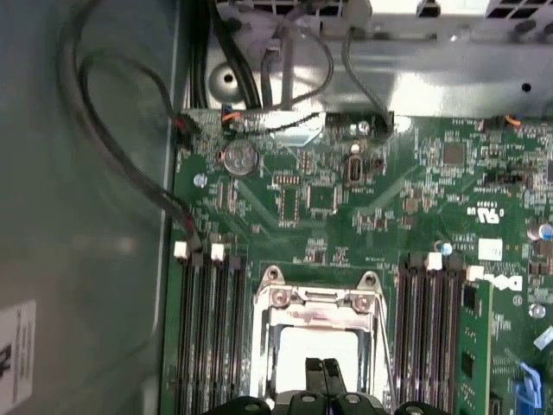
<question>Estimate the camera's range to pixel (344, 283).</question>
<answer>about 7.7 inches</answer>
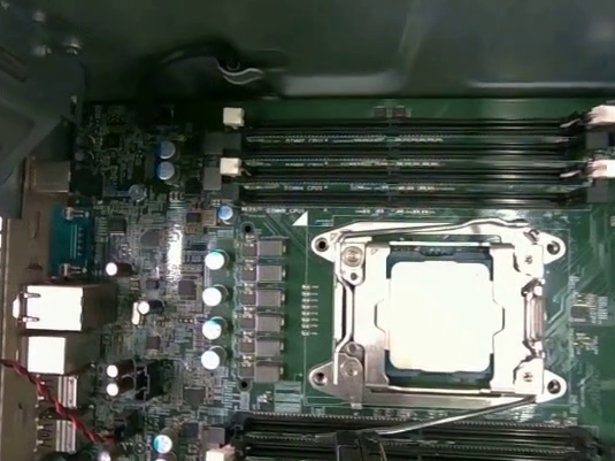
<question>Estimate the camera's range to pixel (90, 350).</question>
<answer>about 7.4 inches</answer>
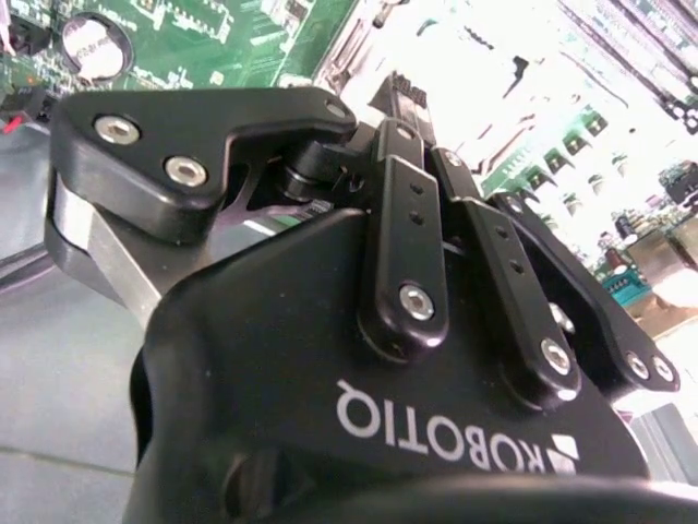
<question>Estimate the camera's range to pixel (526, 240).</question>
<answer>about 4.1 inches</answer>
